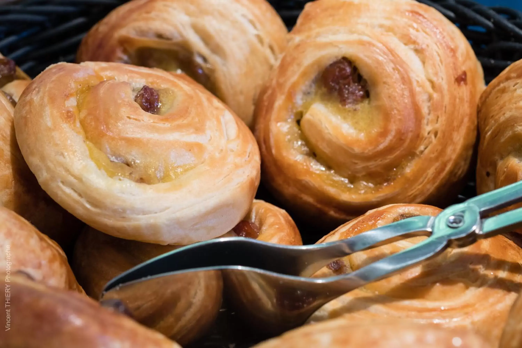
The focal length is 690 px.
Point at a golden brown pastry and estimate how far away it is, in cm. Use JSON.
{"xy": [138, 152], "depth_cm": 23.4}
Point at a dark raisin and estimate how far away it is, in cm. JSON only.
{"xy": [345, 82], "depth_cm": 27.9}
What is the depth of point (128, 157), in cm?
23.3
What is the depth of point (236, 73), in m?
0.300
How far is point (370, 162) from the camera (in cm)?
27.3
